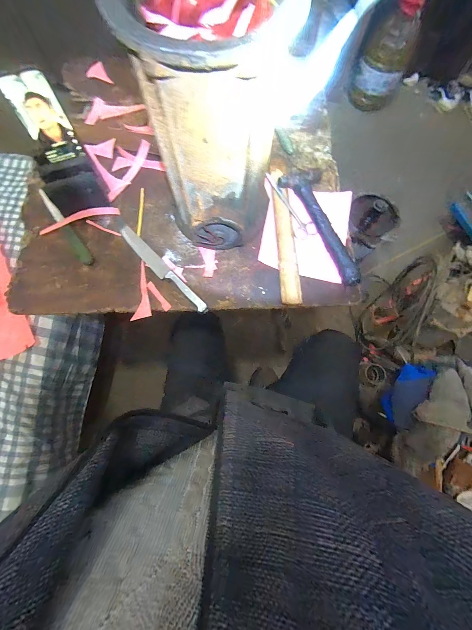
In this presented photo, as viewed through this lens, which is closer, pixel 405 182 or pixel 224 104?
pixel 224 104

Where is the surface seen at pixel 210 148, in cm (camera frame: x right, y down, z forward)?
(-3.4, -22.1, 33.5)

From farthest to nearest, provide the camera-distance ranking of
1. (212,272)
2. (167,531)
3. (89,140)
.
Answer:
(89,140) → (212,272) → (167,531)

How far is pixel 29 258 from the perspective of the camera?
531mm

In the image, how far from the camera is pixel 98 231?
0.551 m

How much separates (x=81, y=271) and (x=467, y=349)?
1.343m

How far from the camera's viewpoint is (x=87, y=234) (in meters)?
0.554

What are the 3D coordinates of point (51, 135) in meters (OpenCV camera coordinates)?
(-0.359, -0.347, 0.492)

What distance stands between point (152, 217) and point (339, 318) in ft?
2.939

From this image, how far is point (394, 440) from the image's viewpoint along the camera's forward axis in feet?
2.327

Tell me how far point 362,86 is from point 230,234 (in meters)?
1.627

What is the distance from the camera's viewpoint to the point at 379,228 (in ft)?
3.174

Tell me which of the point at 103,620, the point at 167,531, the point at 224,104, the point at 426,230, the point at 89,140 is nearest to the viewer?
the point at 103,620

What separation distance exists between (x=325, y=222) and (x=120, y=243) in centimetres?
44.6

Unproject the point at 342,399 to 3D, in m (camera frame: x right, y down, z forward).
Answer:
(0.248, 0.197, 0.593)

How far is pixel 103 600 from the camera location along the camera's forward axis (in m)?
0.165

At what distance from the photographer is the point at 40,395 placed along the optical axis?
2.259 ft

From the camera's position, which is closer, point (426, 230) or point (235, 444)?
point (235, 444)

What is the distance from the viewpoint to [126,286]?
538 mm

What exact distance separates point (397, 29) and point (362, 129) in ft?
1.289

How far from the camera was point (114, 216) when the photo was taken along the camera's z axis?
0.574 metres

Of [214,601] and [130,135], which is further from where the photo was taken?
[130,135]

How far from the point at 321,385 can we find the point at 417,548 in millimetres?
484
